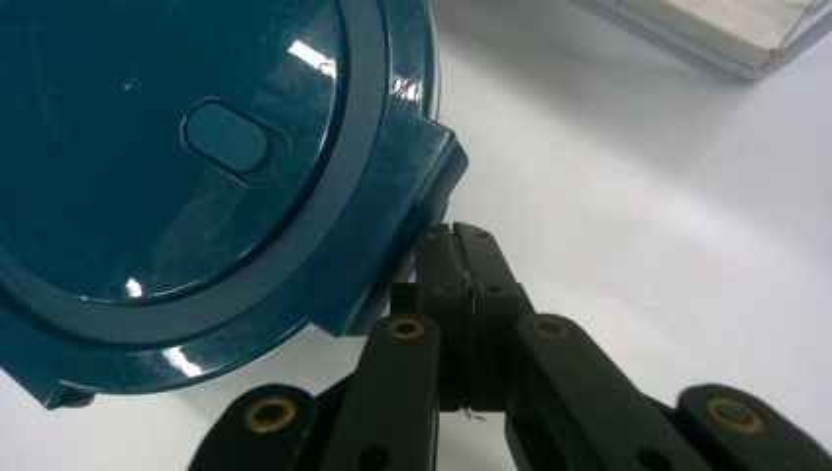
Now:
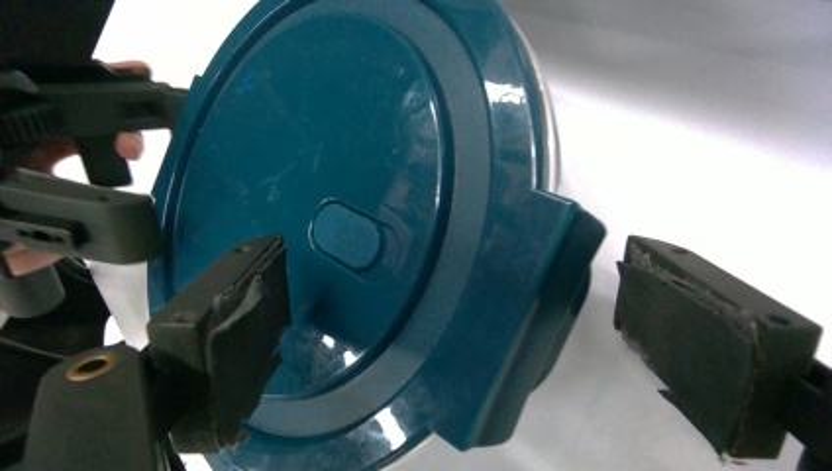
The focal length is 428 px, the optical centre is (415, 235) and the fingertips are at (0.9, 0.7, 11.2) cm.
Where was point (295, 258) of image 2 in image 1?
[157, 152]
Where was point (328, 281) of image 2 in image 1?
[201, 182]
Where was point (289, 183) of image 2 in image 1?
[156, 74]
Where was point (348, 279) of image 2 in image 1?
[225, 180]
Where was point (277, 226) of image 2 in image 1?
[136, 118]
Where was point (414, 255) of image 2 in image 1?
[303, 163]
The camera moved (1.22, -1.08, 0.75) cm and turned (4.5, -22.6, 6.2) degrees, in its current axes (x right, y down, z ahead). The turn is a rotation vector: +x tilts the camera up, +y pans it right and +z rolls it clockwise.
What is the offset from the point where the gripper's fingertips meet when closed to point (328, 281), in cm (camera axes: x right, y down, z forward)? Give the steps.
Same point in image 1: (201, 182)
Lens distortion: small
With the camera's turn undone = (201, 182) rotated by (-4.5, 22.6, -6.2) degrees = (383, 232)
Parallax in x = 383 - 328 = 55 px
Pixels from centre = 383 - 415 = -32 px
Depth = (focal length · move right - pixels from centre · move ahead) / parallax = (428 · 1.22 - (-32) · 0.75) / 55 = (522.16 - (-24)) / 55 = 546.16 / 55 = 9.9 cm
Right of the camera = (x - centre x) · depth / focal length = (328 - 415) · 9.9 / 428 = -2.0 cm
Down from the camera = (y - centre y) · depth / focal length = (281 - 235) · 9.9 / 428 = 1.1 cm
Offset = (right, down, depth) - fingertips = (-2.0, 1.1, 9.9) - (0.9, 0.7, 11.2) = (-2.9, 0.4, -1.3) cm
Between the fingers? maybe
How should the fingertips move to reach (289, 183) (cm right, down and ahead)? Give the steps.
Same point in image 1: (156, 74)
Lens distortion: small
With the camera's turn undone = (156, 74) rotated by (-4.5, 22.6, -6.2) degrees = (342, 147)
Parallax in x = 342 - 289 = 53 px
Pixels from centre = 342 - 415 = -73 px
Depth = (focal length · move right - pixels from centre · move ahead) / parallax = (428 · 1.22 - (-73) · 0.75) / 53 = (522.16 - (-54.75)) / 53 = 576.91 / 53 = 10.9 cm
Right of the camera = (x - centre x) · depth / focal length = (289 - 415) · 10.9 / 428 = -3.2 cm
Down from the camera = (y - centre y) · depth / focal length = (183 - 235) · 10.9 / 428 = -1.3 cm
Offset = (right, down, depth) - fingertips = (-3.2, -1.3, 10.9) - (0.9, 0.7, 11.2) = (-4.1, -2.0, -0.3) cm
Between the fingers? no
